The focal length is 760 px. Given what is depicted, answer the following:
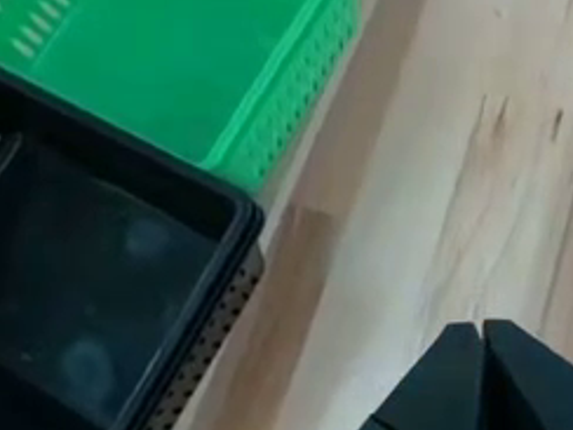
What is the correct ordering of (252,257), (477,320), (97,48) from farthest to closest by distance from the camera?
1. (97,48)
2. (477,320)
3. (252,257)

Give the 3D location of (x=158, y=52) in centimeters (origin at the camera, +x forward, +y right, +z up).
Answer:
(35.7, -5.6, 7.3)

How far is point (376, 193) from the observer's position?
36.1 cm

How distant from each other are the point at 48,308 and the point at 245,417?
96 millimetres

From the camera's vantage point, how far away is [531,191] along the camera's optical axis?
0.339 metres

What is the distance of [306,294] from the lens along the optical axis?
0.356 metres

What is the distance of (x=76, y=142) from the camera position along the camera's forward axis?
30.8 cm

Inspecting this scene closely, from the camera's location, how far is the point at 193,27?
0.355 metres

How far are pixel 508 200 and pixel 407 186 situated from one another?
4.8 cm

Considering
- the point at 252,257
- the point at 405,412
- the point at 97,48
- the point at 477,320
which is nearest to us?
the point at 405,412

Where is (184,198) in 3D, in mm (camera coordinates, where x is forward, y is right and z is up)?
(288, -36, 6)

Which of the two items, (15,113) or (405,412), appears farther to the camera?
(15,113)

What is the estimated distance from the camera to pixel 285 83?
285mm

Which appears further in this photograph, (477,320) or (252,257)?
(477,320)

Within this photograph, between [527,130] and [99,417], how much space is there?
0.224 metres

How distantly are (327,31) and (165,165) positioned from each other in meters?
0.087

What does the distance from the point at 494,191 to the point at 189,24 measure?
15.9 centimetres

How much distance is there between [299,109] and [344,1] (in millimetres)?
47

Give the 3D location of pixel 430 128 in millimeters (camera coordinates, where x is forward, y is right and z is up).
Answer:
(363, 71, 42)

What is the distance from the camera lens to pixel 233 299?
28.5 cm

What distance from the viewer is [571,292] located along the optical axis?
1.047 feet

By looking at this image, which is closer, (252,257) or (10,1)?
(252,257)

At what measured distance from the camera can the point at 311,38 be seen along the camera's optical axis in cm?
28.9
